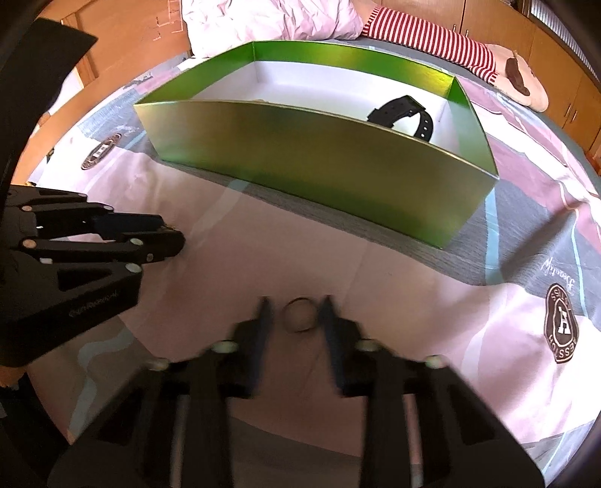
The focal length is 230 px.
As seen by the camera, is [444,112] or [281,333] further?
[444,112]

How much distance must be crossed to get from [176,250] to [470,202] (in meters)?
0.18

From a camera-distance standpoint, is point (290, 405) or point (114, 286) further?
point (290, 405)

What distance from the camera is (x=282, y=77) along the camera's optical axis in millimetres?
265

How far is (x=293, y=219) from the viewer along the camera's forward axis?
6.14 inches

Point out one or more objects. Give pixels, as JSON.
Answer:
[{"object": "thin dark ring", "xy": [299, 315]}]

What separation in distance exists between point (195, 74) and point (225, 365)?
27.0cm

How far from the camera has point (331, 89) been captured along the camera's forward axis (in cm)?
25.5

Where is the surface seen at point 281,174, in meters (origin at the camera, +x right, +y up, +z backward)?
(-0.010, 0.048, -0.152)

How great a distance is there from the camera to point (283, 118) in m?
0.11

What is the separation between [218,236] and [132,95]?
1.612 feet

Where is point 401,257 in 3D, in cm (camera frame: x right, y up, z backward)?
(6.8, -0.8, -13.9)

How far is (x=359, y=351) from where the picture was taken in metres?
0.07

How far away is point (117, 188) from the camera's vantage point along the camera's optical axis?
187 mm

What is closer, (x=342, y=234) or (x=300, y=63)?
(x=342, y=234)

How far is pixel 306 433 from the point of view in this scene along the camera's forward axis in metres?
0.09

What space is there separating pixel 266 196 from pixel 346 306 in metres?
0.10

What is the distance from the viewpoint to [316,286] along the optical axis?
0.433 feet
